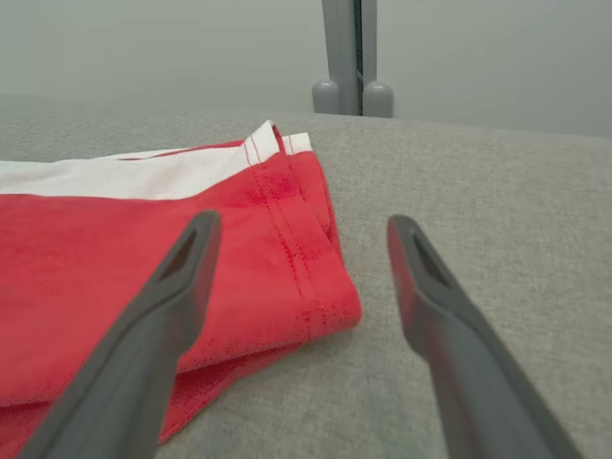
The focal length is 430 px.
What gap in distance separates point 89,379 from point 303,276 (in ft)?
0.31

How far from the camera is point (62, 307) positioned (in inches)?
6.14

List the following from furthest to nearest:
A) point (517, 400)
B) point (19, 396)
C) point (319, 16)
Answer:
point (319, 16), point (19, 396), point (517, 400)

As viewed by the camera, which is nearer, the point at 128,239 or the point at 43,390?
the point at 43,390

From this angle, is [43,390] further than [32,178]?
No

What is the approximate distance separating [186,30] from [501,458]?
65.0 centimetres

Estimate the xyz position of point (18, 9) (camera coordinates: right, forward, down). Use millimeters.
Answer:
(-473, 667, -361)

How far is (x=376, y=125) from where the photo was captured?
11.49 inches

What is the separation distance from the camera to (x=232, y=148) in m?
0.23

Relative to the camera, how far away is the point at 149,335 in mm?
74

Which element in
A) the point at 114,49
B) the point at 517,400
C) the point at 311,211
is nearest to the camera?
the point at 517,400

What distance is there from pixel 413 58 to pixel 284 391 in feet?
1.56

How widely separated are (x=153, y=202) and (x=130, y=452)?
16.4 centimetres

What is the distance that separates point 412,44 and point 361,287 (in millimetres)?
426

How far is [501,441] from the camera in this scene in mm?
62

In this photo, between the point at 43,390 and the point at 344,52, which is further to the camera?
the point at 344,52

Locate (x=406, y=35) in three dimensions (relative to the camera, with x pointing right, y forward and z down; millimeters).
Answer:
(121, 500, -235)

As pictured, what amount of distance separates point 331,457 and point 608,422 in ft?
0.28

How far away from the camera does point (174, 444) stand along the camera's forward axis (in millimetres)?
142

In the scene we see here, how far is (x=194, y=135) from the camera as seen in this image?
11.47 inches

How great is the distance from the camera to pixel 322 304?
0.469 feet

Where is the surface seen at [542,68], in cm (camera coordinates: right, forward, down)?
(26.9, 47.2, -18.4)

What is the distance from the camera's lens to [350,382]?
0.493ft
